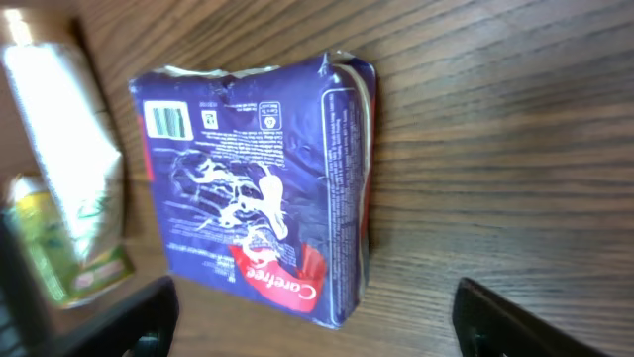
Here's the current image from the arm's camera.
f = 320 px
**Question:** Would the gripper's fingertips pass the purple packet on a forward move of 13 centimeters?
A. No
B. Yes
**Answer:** B

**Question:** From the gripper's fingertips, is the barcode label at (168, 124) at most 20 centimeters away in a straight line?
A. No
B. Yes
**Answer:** B

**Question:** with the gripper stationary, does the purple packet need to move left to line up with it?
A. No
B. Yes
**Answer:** A

